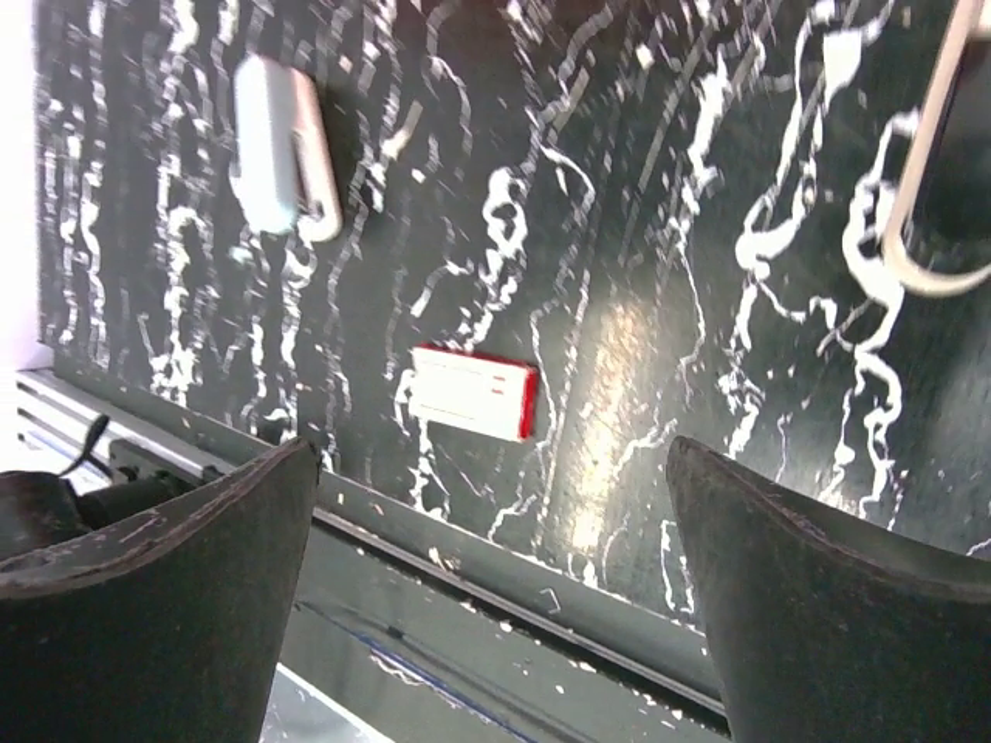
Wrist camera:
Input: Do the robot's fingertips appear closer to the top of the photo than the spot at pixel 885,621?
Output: yes
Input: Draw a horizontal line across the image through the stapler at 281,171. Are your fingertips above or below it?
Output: below
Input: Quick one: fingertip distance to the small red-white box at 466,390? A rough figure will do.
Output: 18 cm
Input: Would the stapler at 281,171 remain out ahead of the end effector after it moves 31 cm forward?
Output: no
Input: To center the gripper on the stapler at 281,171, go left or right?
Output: left
